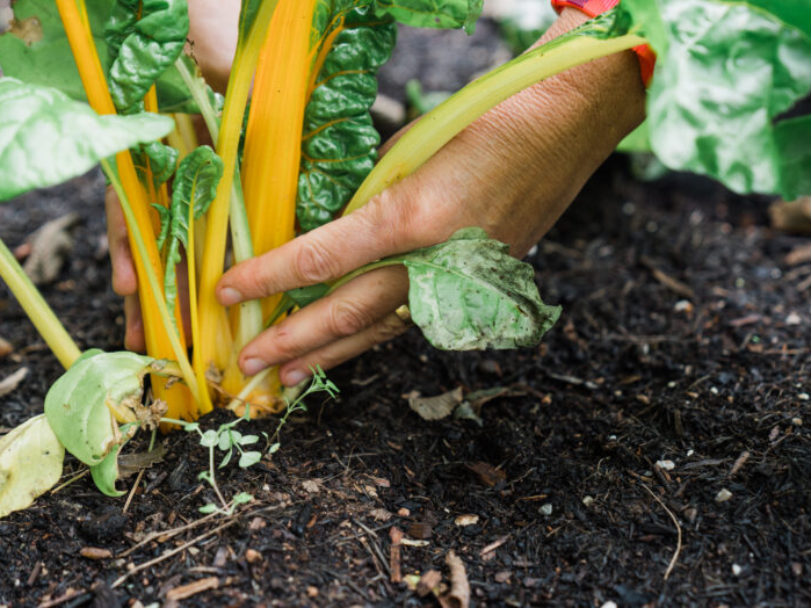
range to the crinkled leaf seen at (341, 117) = 51.7 centimetres
